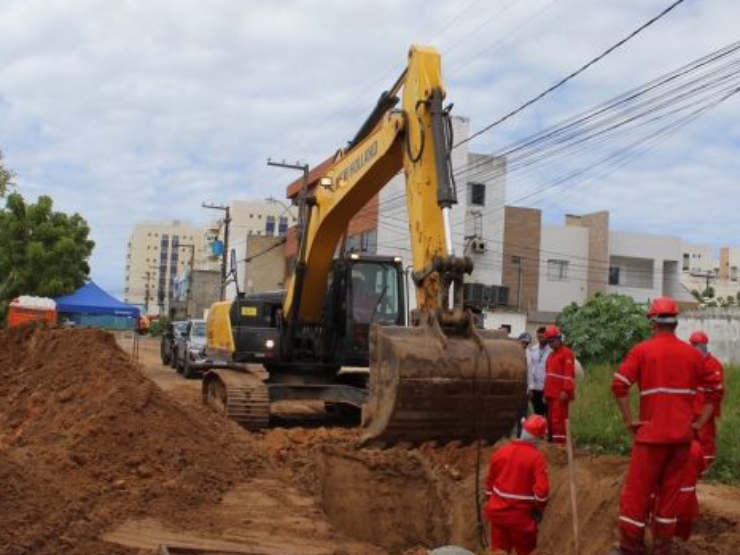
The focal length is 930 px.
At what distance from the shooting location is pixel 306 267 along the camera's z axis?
1247 cm

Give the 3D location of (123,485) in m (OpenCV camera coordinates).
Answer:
(-2.12, 1.79, 8.05)

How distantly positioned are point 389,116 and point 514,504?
15.3ft

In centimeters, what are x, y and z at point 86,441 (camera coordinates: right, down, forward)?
(-275, 159, 910)

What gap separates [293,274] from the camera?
1282 centimetres

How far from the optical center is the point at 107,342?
12.4 meters

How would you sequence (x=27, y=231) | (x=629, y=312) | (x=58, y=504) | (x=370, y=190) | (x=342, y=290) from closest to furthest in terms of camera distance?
1. (x=58, y=504)
2. (x=370, y=190)
3. (x=342, y=290)
4. (x=629, y=312)
5. (x=27, y=231)

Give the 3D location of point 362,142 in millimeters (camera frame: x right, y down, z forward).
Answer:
(-92, -1573, 10807)

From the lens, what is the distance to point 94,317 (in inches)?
1344

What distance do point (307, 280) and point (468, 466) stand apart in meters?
4.74

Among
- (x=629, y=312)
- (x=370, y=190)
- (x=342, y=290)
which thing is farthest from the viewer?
(x=629, y=312)

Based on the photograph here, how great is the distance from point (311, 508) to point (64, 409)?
361 centimetres

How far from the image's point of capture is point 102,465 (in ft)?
28.4

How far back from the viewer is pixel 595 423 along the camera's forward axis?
13.5 m

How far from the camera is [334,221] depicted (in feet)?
38.2

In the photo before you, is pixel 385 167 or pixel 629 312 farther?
pixel 629 312

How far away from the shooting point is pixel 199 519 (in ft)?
23.6

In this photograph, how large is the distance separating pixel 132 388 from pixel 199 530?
12.8ft

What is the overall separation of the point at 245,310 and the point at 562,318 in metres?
11.1

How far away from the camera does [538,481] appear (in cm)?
657

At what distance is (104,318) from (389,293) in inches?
921

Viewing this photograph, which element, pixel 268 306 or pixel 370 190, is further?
pixel 268 306
